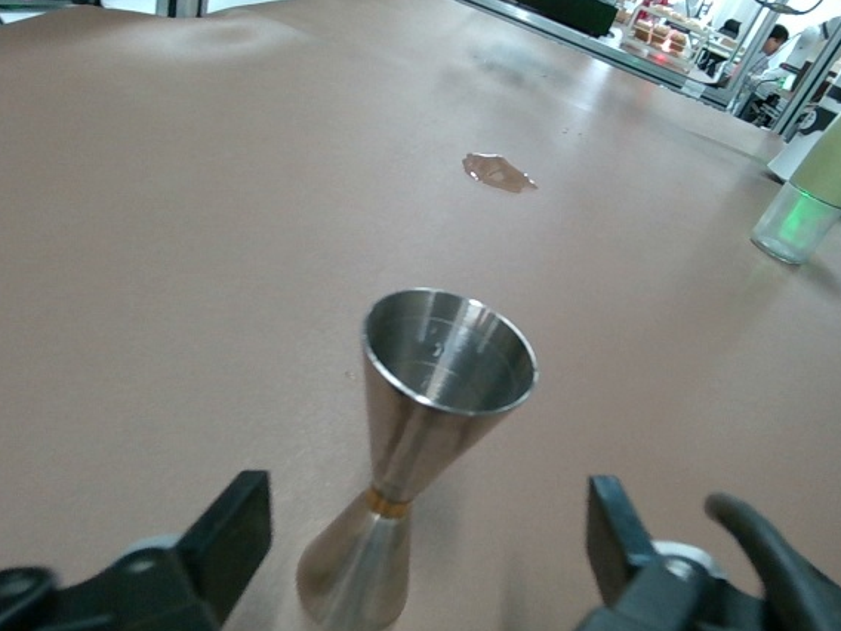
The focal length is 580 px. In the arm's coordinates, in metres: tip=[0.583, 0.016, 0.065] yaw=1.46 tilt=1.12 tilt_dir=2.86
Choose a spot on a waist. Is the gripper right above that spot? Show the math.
Waist: pixel (385, 499)
Where the gripper would land: (429, 506)
Gap right in the picture: about -0.010 m
Gap up in the picture: about 0.010 m
Picture right, in the arm's axes = (cos(yaw), sin(yaw)) = (cos(1.46), sin(1.46)) = (0.111, 0.994)
Picture up, in the arm's axes = (-sin(yaw), cos(yaw)) = (-0.994, 0.111)
Move = gap right * picture right + gap up * picture up = -0.010 * (0.111, 0.994) + 0.010 * (-0.994, 0.111) = (-0.011, -0.009) m
Target = tip + move = (0.583, 0.016) + (-0.011, -0.009) = (0.572, 0.007) m
Distance to move = sqrt((-0.011)^2 + (-0.009)^2) = 0.014 m
Lined up (within 0.02 m)? 0.014 < 0.02, so yes
